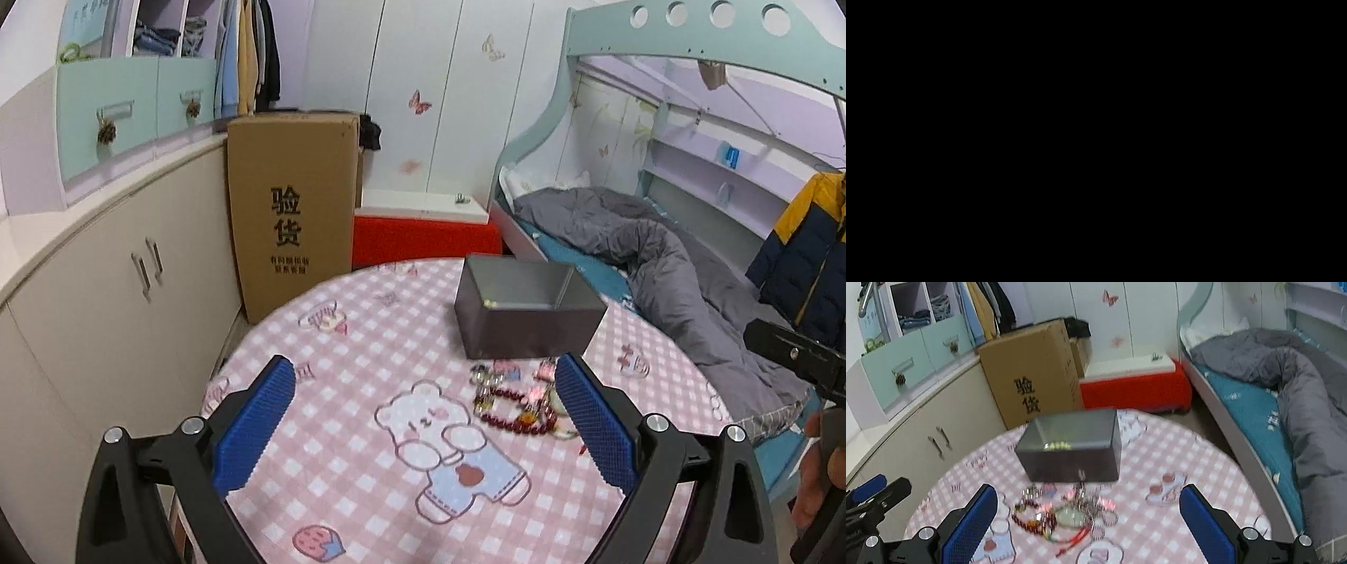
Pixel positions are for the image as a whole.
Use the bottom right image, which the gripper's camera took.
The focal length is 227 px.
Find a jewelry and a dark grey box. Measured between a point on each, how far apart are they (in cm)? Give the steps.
Jewelry: at (1068, 514), depth ~ 28.0 cm
Dark grey box: at (1073, 448), depth ~ 29.0 cm
Gap in the image plane ~ 8.7 cm
Depth gap = 29.0 - 28.0 = 1.0 cm
Straight-line distance = sqrt(gap in the image plane**2 + depth gap**2) = sqrt(8.7**2 + 1.0**2) = 8.8 cm
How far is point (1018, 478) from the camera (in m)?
0.360
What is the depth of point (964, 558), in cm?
6.9
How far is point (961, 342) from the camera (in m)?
1.097
